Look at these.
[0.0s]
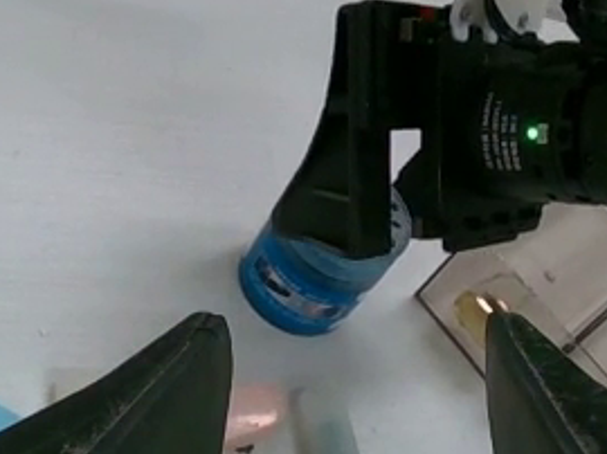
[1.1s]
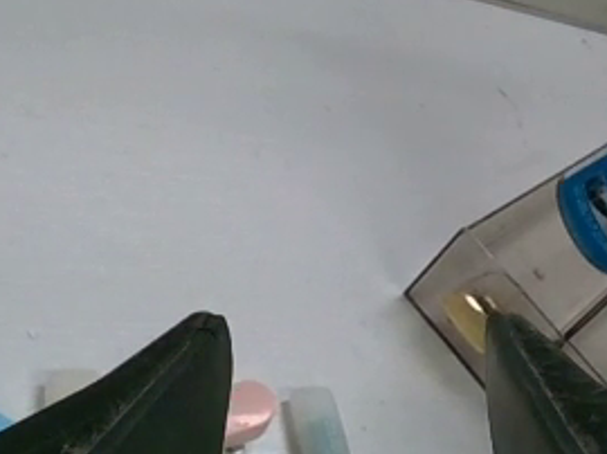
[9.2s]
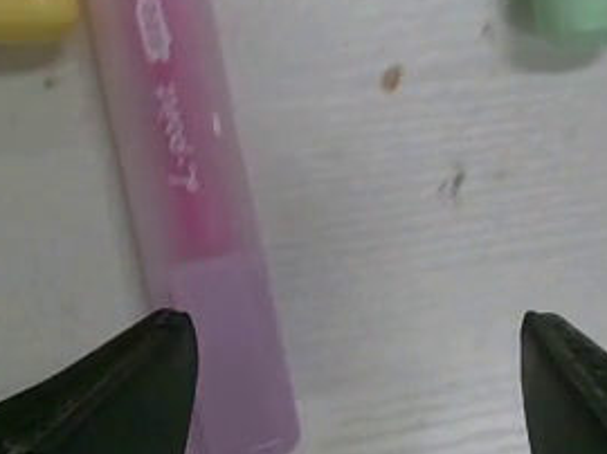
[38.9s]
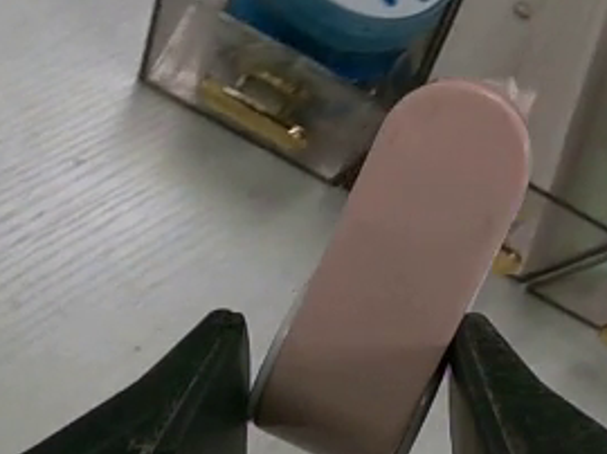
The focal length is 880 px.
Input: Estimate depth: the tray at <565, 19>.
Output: 36.6 centimetres
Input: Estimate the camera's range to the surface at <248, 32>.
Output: 24.8 centimetres
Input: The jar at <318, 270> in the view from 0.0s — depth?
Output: 41.7 centimetres
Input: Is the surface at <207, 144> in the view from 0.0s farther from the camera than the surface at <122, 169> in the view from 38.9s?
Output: yes
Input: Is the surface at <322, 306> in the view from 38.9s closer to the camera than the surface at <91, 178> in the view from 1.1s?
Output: yes
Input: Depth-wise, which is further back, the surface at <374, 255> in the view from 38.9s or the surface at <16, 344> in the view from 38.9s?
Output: the surface at <16, 344> in the view from 38.9s
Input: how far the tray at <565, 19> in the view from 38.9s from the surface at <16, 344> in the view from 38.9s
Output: 25.1 centimetres
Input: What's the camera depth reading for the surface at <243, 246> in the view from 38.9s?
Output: 30.0 centimetres
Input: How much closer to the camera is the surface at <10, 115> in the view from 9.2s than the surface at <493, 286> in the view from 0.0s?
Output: 34.8 centimetres
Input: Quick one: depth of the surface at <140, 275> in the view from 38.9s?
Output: 28.8 centimetres
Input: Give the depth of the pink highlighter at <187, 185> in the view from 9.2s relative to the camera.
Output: 17.6 centimetres
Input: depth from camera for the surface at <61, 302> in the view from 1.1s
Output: 41.2 centimetres
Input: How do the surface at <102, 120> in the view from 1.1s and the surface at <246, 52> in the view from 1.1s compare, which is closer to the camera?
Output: the surface at <102, 120> in the view from 1.1s
